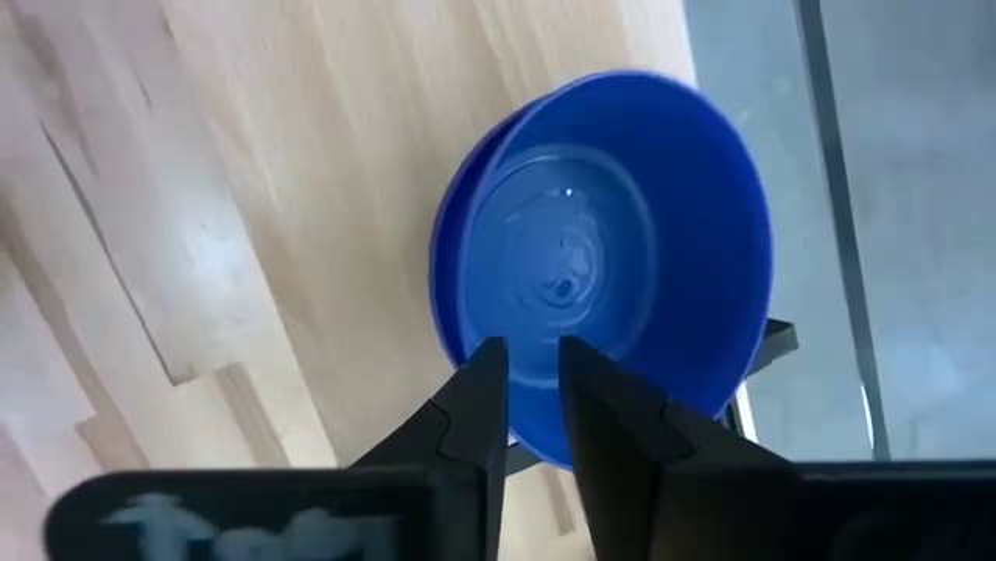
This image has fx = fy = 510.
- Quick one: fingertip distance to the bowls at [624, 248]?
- Approximately 106 mm.
